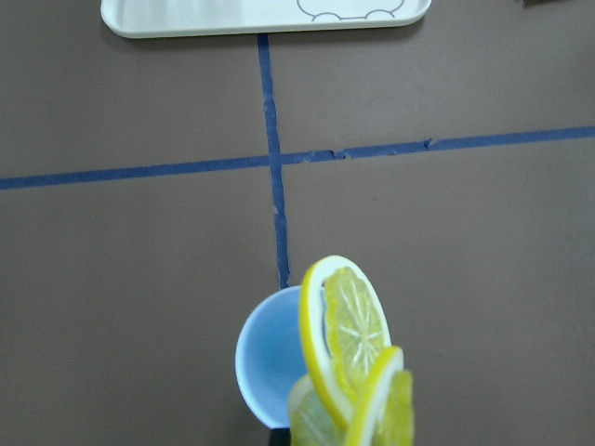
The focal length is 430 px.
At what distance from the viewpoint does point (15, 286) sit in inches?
12.85

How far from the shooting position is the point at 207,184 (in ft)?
1.154

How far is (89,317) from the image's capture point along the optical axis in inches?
12.56

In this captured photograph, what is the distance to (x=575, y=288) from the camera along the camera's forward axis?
322mm

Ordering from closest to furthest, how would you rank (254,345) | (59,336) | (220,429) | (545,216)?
(254,345) → (220,429) → (59,336) → (545,216)

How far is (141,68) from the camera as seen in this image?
0.388m

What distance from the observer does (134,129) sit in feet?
1.209

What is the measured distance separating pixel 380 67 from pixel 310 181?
0.422ft

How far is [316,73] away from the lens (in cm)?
38.5

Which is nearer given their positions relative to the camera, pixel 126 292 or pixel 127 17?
pixel 126 292

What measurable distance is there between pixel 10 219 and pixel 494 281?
1.251 ft

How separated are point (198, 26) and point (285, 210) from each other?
7.83 inches

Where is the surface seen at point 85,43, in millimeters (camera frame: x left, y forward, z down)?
(197, 398, -166)

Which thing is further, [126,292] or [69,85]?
[69,85]

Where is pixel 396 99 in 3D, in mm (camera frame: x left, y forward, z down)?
(-85, 375, -106)

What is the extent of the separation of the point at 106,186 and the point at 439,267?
0.273m

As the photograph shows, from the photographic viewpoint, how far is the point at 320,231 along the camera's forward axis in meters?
0.338

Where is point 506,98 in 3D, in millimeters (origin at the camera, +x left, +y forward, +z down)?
(-181, 375, -107)

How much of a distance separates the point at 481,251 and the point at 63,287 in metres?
0.320

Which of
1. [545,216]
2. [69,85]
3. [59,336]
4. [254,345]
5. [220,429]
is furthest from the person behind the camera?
[69,85]

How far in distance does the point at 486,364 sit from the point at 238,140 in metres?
0.258

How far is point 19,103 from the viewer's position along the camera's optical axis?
0.377 m

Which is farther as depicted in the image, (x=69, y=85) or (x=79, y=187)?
(x=69, y=85)
